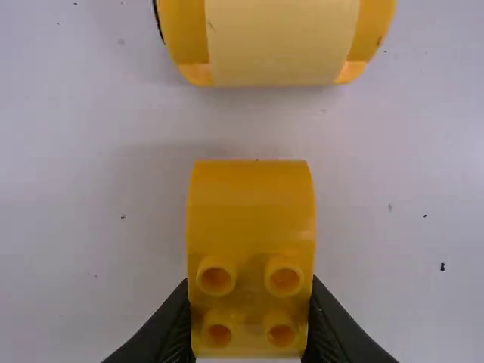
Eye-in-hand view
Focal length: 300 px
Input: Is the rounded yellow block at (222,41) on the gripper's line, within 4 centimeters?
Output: no
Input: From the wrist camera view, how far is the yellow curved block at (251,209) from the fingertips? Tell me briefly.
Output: The separation between the fingertips and the yellow curved block at (251,209) measures 1.3 inches.
